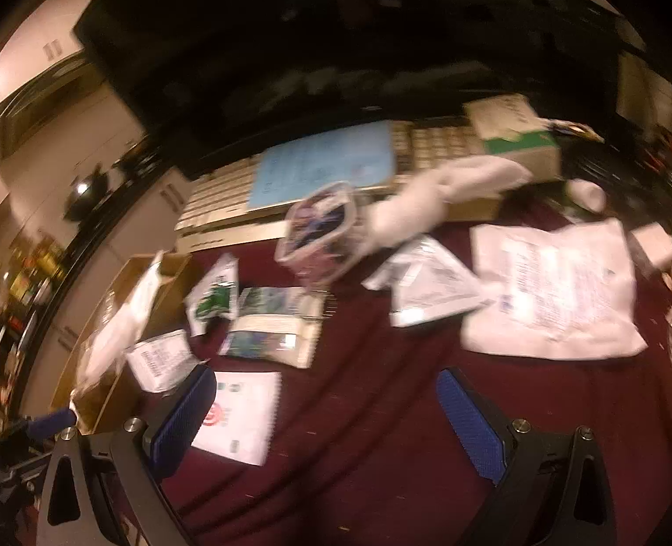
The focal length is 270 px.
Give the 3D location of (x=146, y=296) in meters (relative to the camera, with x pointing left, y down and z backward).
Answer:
(0.199, 0.021, -0.232)

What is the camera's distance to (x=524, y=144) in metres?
0.17

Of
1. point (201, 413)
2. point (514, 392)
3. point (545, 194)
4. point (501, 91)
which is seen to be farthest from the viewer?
point (501, 91)

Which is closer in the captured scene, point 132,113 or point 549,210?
point 549,210

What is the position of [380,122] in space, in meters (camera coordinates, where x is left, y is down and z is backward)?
(-0.052, -0.174, -0.274)

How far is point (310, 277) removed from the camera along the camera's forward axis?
0.19 meters

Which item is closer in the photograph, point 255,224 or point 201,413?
point 201,413

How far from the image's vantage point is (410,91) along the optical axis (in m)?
0.25

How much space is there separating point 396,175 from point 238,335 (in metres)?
0.20

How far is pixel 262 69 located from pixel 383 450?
379 mm

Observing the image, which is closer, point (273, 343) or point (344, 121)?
point (273, 343)

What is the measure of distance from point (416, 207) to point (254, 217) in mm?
189

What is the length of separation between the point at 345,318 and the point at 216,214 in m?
0.24

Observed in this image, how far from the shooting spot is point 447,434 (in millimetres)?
113

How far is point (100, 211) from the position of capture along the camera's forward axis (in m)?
0.91

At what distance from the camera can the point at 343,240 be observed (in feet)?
0.59

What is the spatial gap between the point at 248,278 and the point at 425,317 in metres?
0.17

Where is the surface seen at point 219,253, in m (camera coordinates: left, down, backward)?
(0.142, -0.025, -0.307)

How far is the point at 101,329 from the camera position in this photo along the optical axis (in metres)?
0.22

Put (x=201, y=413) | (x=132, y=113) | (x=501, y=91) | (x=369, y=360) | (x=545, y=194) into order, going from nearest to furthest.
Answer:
(x=201, y=413)
(x=369, y=360)
(x=545, y=194)
(x=501, y=91)
(x=132, y=113)

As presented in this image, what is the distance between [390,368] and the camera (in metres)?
0.15

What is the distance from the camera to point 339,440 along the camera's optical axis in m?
0.13

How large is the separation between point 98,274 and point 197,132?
30.57 inches
